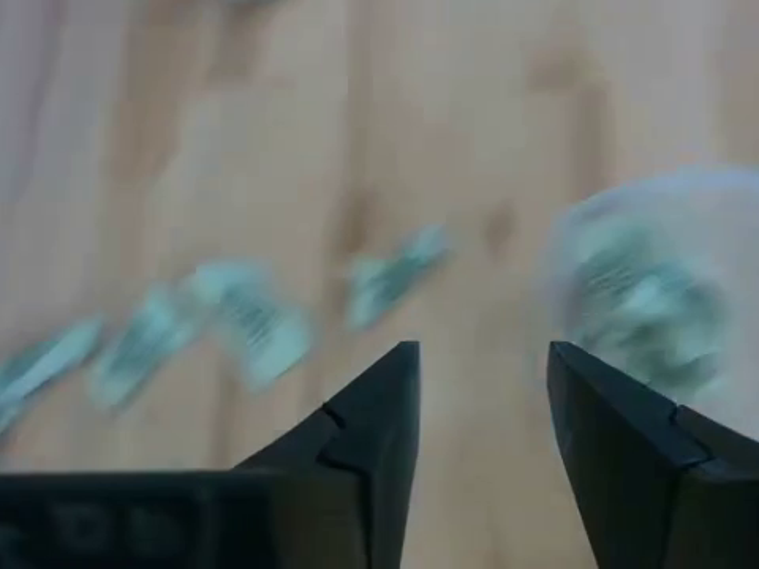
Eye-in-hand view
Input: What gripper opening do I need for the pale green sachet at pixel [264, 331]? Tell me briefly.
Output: The width across the pale green sachet at pixel [264, 331] works out to 3.4 cm.
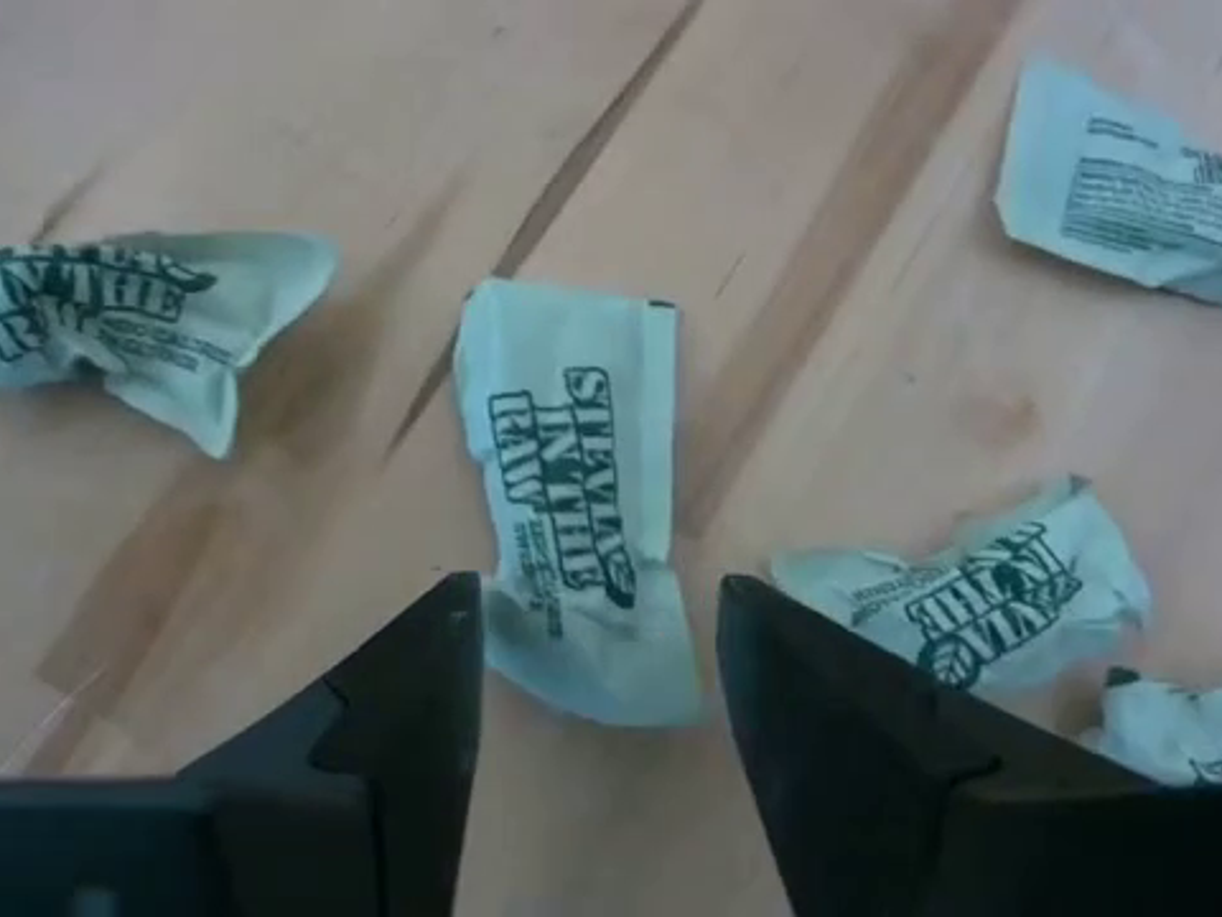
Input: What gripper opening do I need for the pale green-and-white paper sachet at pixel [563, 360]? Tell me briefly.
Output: The width across the pale green-and-white paper sachet at pixel [563, 360] works out to 2.4 cm.
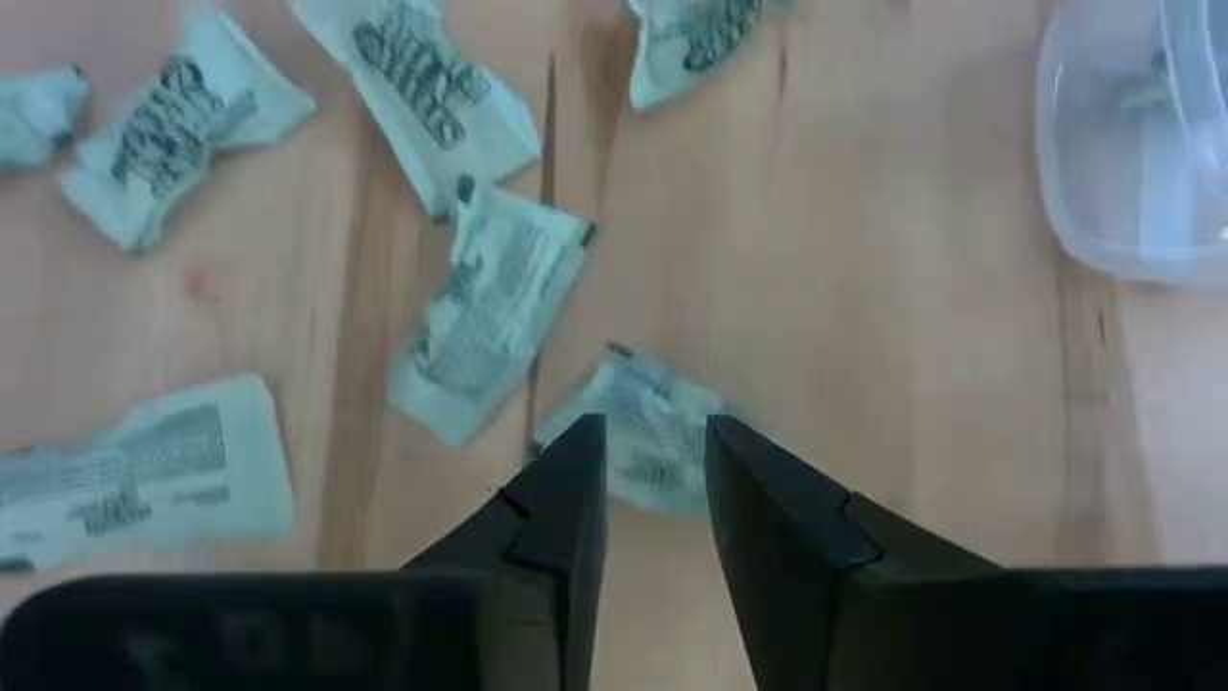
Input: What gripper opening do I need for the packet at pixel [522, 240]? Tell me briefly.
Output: The width across the packet at pixel [522, 240] works out to 2.4 cm.
